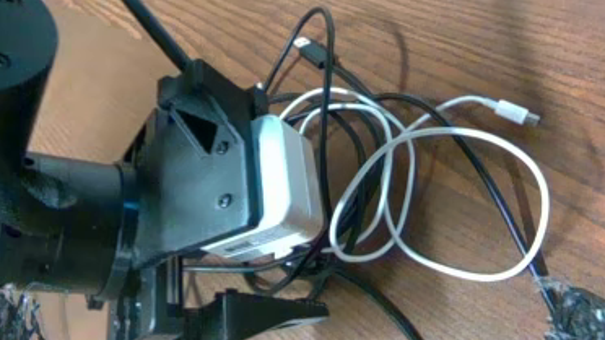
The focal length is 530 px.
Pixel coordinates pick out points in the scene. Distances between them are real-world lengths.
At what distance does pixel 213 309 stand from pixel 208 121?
0.258 feet

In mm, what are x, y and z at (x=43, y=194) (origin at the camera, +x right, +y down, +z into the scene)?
(-95, 9, 189)

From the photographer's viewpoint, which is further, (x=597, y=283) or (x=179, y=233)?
(x=597, y=283)

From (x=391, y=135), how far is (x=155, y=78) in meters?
0.272

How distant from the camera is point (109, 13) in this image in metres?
0.605

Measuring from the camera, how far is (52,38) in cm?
15.2

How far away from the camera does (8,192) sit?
16.3cm

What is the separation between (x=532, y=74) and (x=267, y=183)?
0.215 meters

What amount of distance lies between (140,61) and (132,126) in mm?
83

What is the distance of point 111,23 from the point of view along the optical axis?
0.593m

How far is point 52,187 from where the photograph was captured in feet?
0.638

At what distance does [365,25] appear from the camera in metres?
0.400

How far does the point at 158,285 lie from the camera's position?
201 mm

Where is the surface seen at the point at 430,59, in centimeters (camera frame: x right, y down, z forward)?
(8.5, -7.4, 35.7)

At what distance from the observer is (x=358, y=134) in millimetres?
358

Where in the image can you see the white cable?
[475,186]

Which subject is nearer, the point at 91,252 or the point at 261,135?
the point at 261,135

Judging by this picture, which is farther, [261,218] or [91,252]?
[91,252]
